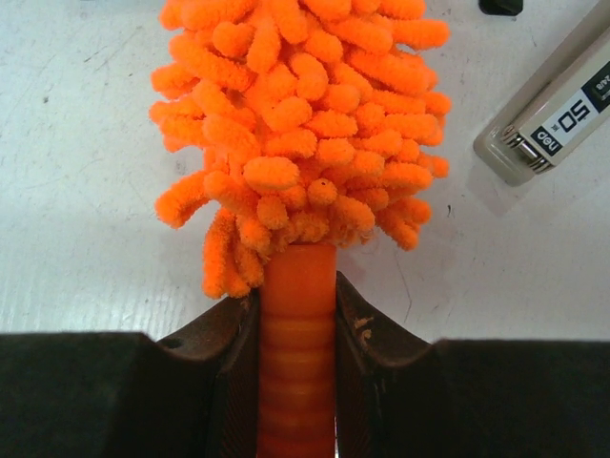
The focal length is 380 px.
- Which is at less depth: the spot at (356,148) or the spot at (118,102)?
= spot at (356,148)
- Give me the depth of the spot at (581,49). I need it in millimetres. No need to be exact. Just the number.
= 193
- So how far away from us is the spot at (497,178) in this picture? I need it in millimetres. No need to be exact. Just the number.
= 191
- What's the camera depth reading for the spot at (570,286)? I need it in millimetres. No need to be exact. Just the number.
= 192
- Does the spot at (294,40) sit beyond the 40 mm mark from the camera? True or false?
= true
